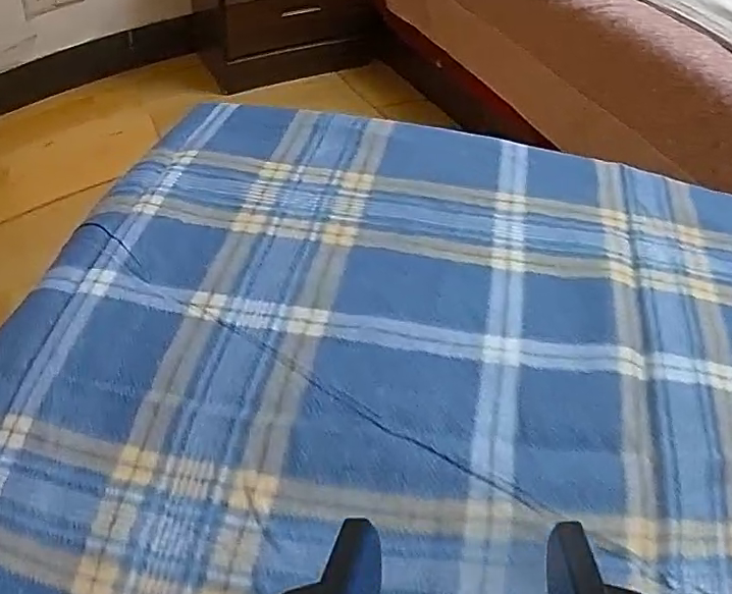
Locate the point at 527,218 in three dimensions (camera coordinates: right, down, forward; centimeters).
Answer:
(6.8, -3.5, 26.2)

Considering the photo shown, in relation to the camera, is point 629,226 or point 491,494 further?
point 629,226

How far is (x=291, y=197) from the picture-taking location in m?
0.268

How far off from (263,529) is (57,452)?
0.241ft

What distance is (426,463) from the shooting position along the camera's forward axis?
0.179 metres

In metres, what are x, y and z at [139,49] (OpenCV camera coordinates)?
(-0.672, -0.721, 1.636)

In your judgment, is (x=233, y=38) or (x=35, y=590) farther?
(x=233, y=38)

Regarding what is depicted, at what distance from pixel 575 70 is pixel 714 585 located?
0.968 metres

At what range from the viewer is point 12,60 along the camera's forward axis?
1.472 m

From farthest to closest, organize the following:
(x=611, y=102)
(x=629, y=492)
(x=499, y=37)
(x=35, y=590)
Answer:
(x=499, y=37) → (x=611, y=102) → (x=629, y=492) → (x=35, y=590)

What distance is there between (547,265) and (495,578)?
0.131m

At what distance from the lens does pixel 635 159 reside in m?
0.894

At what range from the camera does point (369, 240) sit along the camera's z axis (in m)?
0.249

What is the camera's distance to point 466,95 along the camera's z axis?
4.293ft

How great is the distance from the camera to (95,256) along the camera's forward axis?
239mm

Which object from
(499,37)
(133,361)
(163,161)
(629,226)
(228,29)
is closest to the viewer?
(133,361)

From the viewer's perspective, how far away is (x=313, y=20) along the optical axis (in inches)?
58.21

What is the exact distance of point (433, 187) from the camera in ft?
0.904

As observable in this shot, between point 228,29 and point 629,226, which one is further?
point 228,29

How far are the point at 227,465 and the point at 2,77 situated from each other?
5.850ft

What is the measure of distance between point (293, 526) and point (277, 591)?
0.020 metres

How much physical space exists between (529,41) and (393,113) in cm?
45.9

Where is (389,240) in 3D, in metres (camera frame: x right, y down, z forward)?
(0.009, -0.022, 0.249)
